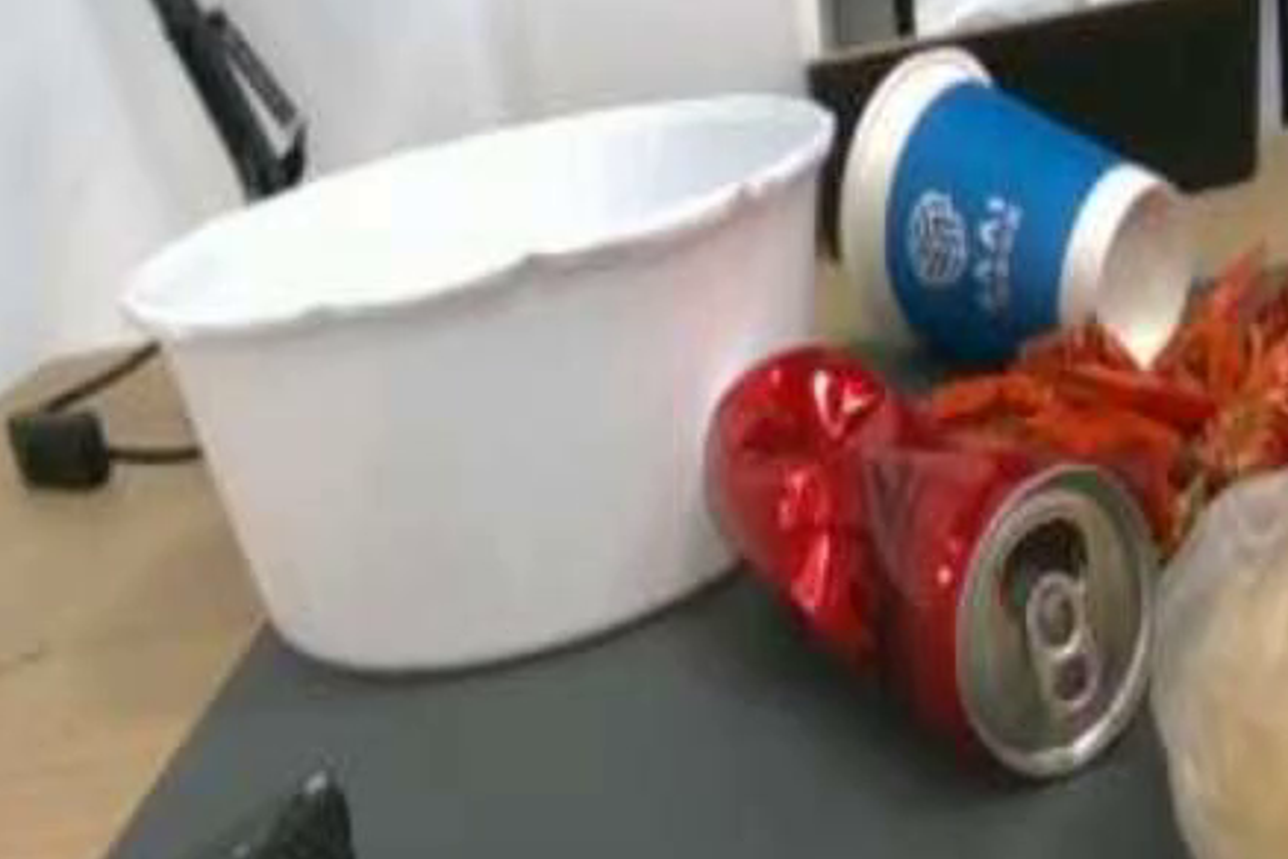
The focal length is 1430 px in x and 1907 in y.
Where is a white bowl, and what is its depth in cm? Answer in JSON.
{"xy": [457, 360], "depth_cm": 37.2}
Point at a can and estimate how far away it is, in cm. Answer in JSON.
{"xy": [977, 575], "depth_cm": 30.4}
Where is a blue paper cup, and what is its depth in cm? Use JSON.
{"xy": [995, 227], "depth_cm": 51.3}
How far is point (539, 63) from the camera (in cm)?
78.2
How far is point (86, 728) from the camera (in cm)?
44.4
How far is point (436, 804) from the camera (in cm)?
35.9
